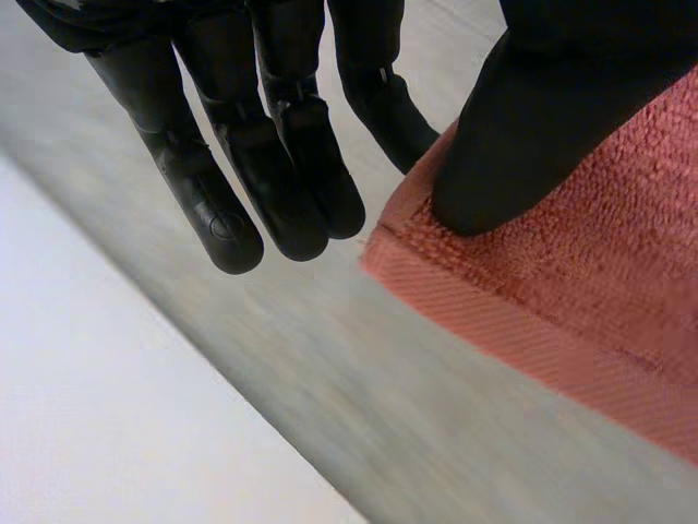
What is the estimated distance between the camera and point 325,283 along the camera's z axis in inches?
15.45

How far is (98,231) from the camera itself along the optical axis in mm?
399
